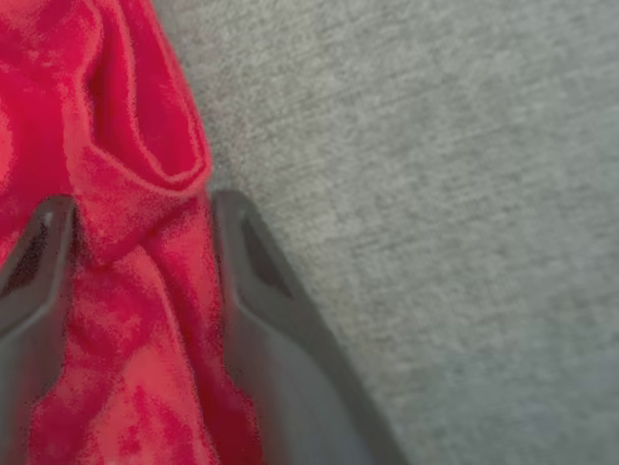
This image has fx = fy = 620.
How far from the point at <9, 224> is the point at <472, 184>?
a. 7.0 centimetres
b. 10.4 centimetres
-> a
Give the depth of the point at <350, 91> relative to the camera.
a. 9.5 centimetres
b. 14.6 centimetres
-> a
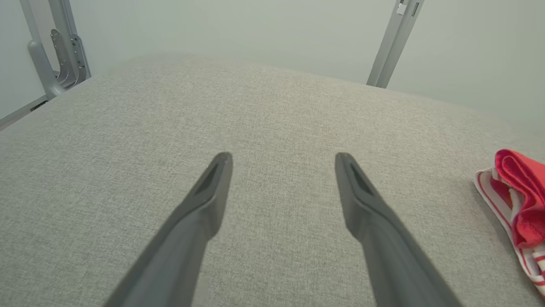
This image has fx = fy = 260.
How far from the point at <130, 103> is the point at <415, 78>?
a. 72.1 centimetres
b. 47.6 centimetres
-> a
Give the depth of the point at <415, 78> relative to the camera.
a. 71.6 centimetres
b. 138.6 centimetres
c. 37.0 centimetres
-> a
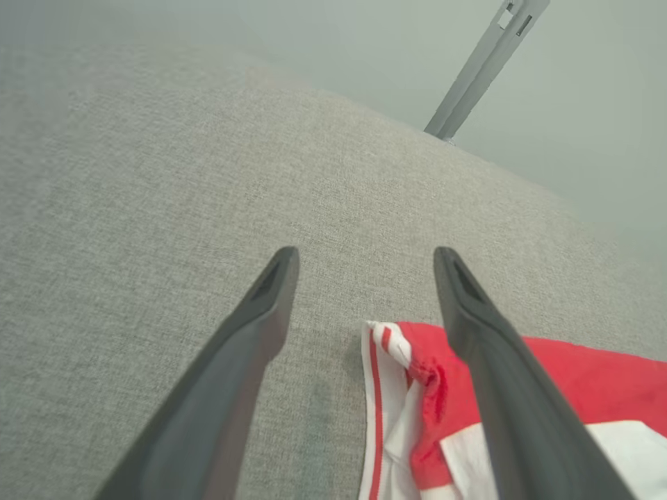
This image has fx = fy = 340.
How far from the point at <132, 214> is the point at <35, 480>?
a. 11.1 centimetres
b. 19.4 centimetres
-> a
Give the depth of the point at <419, 46> relative to the camera.
a. 93.3 centimetres
b. 31.3 centimetres
c. 54.0 centimetres
d. 161.2 centimetres
-> c
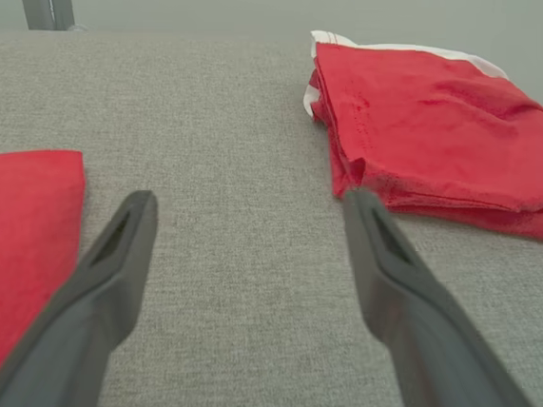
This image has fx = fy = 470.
How far from the point at <278, 305> is the point at <57, 116>?
a. 11.1 centimetres
b. 18.5 centimetres
-> b
Give the depth of the point at <117, 297> relative to the camera.
a. 5.0 centimetres
b. 8.3 centimetres
-> b
